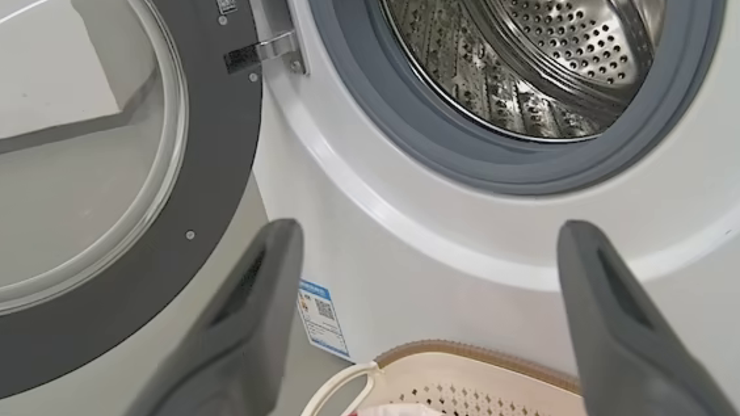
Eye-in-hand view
What's the 3D distance pixel (x=173, y=78) to pixel (x=335, y=114) in inches?
approx. 5.8 inches

camera to pixel (x=316, y=135) distance pls
(in inches)
approx. 24.4 inches

Looking at this photo, would you say pixel (x=173, y=78) is nearer to the camera than pixel (x=335, y=114)? Write 1 for yes and 0 for no.
1

Range to pixel (x=141, y=22) in inches?
approx. 19.4 inches

Is pixel (x=200, y=198) in front of pixel (x=12, y=148), as seen from the camera? Write 1 for yes and 0 for no.
0

Could you tell me how far apart pixel (x=141, y=22) and pixel (x=316, y=135) really are in inches?
approx. 7.5 inches

Tell me how far it is between pixel (x=200, y=198) and pixel (x=85, y=193). (in inches)
approx. 3.5 inches

At what distance from the camera does pixel (x=85, y=193) appear in inches?
approx. 19.9 inches

